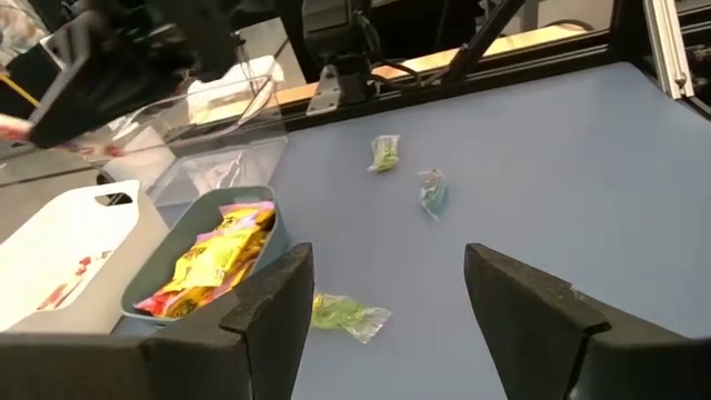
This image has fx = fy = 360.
**Question:** Work out how far pixel (643,230) is from the camera's viewpoint. [inches] Answer in a sentence.
**Answer:** It's 10.9 inches away.

**Question:** If I'm looking through this camera, how far away is the teal tub near (271,241) (inches)? Tell me briefly.
**Answer:** About 13.4 inches from the camera.

**Question:** is pixel (26,262) further away than 7 inches from cam
Reply YES or NO.
**Answer:** YES

**Question:** Based on this photo, what's the distance between pixel (643,230) and the teal tub near (271,241) (inches)? Answer in a sentence.
**Answer:** The distance is about 12.2 inches.

**Question:** depth of pixel (531,360)
[inches] Tell me briefly.
**Answer:** Approximately 2.9 inches.

